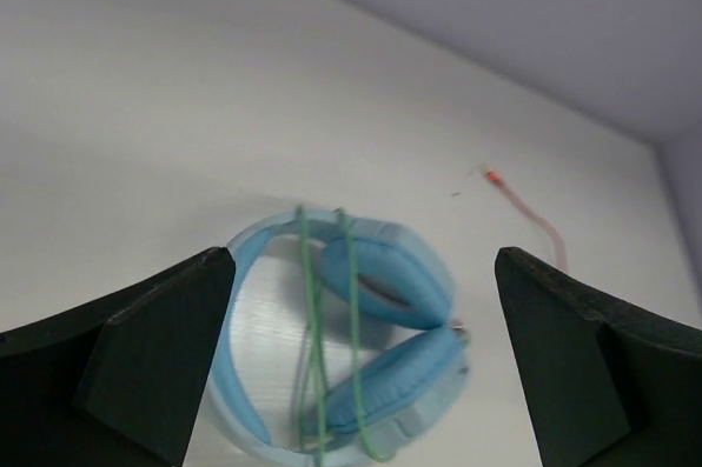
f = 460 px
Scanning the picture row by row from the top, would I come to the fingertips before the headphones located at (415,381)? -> Yes.
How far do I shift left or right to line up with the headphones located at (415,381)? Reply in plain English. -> To be in line with the headphones located at (415,381), the fingertips should slide 2.9 cm to the right.
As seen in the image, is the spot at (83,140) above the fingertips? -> Yes.
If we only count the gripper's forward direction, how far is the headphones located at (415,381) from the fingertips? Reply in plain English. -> To be level with the headphones located at (415,381), the gripper must still advance 2.1 cm.
